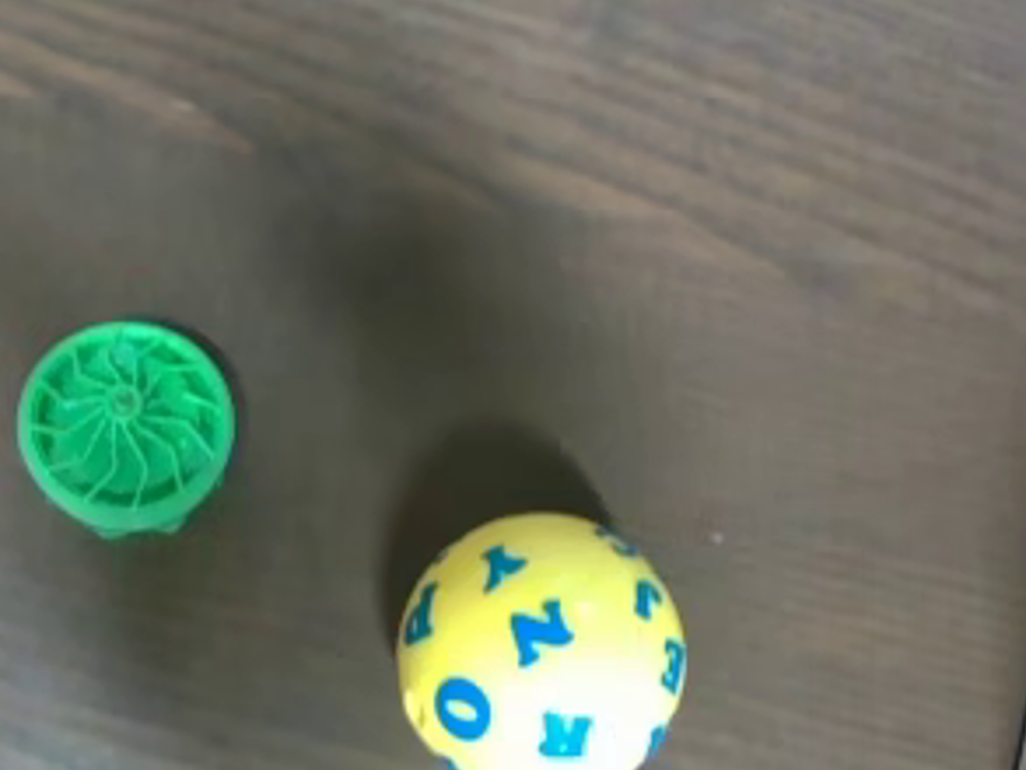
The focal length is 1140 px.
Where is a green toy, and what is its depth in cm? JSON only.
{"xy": [131, 400], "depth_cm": 27.6}
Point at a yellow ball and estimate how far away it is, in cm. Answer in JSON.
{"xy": [541, 642], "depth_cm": 23.7}
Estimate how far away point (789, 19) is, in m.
0.360
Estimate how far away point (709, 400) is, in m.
0.325
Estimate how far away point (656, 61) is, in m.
0.349
